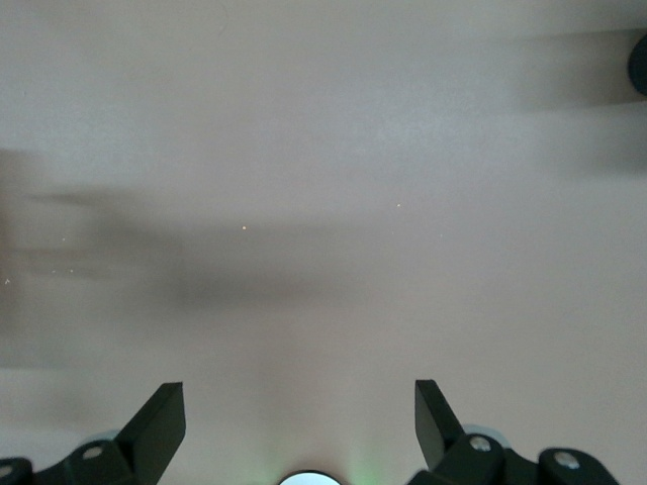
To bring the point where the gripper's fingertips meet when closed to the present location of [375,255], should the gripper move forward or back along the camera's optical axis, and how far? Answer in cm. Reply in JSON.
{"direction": "forward", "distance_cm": 46.6}

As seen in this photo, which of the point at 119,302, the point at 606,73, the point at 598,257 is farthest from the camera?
the point at 119,302

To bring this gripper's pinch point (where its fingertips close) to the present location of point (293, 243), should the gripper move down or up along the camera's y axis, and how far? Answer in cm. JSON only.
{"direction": "up", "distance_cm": 6.2}

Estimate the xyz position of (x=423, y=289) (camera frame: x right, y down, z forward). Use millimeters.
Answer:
(158, 74, 636)

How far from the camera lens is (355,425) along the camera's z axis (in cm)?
69.4

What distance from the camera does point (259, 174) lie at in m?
0.616

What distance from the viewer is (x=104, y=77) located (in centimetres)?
60.0

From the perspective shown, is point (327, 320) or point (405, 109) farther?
point (327, 320)

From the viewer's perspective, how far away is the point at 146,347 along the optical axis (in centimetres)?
69.0

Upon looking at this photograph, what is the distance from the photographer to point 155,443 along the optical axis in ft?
0.405

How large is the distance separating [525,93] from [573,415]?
0.540 meters

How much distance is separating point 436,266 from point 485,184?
14.7cm

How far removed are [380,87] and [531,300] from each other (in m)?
0.412

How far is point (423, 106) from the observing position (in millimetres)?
579

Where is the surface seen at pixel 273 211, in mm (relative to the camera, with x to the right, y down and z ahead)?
(-84, -52, 626)

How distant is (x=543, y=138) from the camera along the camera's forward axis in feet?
1.895

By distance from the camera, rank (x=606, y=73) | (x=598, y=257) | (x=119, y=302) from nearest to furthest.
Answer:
(x=606, y=73)
(x=598, y=257)
(x=119, y=302)

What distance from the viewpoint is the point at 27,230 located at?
2.165 ft

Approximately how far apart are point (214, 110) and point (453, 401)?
2.042ft

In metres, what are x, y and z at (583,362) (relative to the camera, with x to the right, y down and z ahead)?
(0.428, 0.196, 0.643)

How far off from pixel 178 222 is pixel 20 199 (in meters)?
0.273

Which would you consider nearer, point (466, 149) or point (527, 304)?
point (466, 149)

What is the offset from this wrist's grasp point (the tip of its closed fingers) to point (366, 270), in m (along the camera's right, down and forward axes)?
(0.077, -0.017, 0.472)

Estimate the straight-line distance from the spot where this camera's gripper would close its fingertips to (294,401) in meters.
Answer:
0.574

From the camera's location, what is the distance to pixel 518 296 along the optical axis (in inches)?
24.71

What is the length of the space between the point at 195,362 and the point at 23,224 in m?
0.374

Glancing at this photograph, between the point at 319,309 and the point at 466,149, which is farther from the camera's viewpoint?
the point at 319,309
